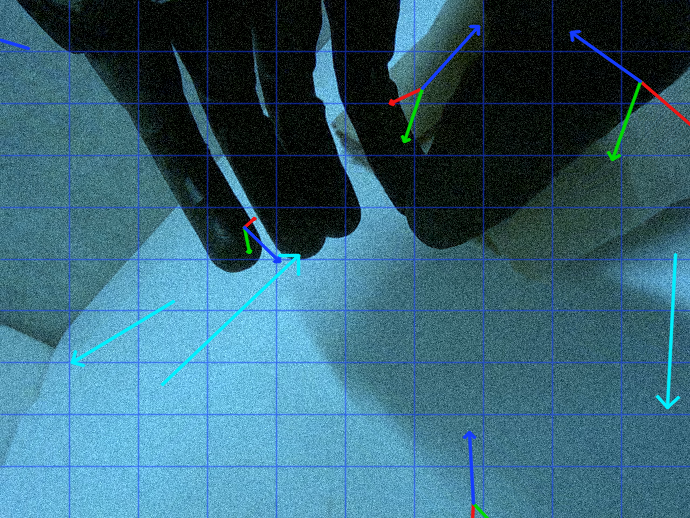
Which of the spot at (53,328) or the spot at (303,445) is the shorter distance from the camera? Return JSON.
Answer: {"value": "spot at (303,445)"}
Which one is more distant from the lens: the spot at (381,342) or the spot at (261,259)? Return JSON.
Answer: {"value": "spot at (261,259)"}
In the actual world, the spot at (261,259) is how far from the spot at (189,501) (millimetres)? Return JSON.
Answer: {"value_mm": 160}
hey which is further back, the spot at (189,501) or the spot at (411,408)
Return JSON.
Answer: {"value": "spot at (189,501)"}
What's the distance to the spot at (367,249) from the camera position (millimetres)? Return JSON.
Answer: {"value_mm": 232}
